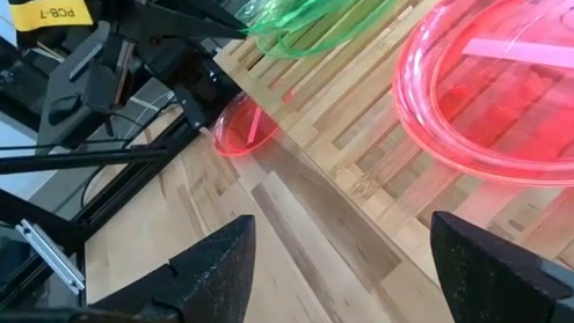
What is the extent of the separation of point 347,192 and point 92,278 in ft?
1.89

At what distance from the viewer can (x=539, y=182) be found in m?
0.14

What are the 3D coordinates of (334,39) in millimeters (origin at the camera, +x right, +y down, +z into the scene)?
(38, -97, 299)

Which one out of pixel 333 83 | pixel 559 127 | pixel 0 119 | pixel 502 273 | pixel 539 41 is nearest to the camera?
pixel 502 273

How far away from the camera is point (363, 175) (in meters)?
0.21

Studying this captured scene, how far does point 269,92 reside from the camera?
315 millimetres

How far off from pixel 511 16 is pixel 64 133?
101.9 cm

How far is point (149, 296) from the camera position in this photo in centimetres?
6.2

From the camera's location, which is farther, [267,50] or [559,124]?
[267,50]

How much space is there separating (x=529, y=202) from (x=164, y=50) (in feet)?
1.89

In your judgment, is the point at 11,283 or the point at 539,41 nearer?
the point at 539,41

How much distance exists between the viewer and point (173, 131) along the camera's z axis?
717 millimetres

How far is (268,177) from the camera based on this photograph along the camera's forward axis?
0.53 meters

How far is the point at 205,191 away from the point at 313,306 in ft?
0.93

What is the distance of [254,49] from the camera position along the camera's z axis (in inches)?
14.77

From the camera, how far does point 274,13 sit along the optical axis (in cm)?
36.6

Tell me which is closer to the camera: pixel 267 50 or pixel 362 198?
pixel 362 198

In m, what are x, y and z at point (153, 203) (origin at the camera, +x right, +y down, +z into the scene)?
(-0.228, 0.072, 0.658)

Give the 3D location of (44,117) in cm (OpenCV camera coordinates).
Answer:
(-66.7, -12.1, 107.1)

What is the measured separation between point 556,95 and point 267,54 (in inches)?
9.65

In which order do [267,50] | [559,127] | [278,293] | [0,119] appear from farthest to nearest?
[0,119]
[278,293]
[267,50]
[559,127]

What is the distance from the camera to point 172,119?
2.597ft

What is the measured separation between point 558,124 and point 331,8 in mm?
216
